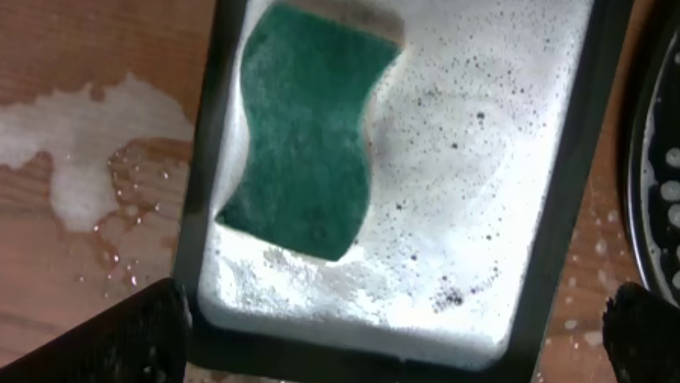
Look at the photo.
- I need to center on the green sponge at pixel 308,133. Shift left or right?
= left
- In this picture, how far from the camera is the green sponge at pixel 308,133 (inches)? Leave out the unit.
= 9.3
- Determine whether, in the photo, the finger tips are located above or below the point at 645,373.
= above
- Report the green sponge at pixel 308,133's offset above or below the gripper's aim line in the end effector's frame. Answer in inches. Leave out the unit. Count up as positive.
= -1.3
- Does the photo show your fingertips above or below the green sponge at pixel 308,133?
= below
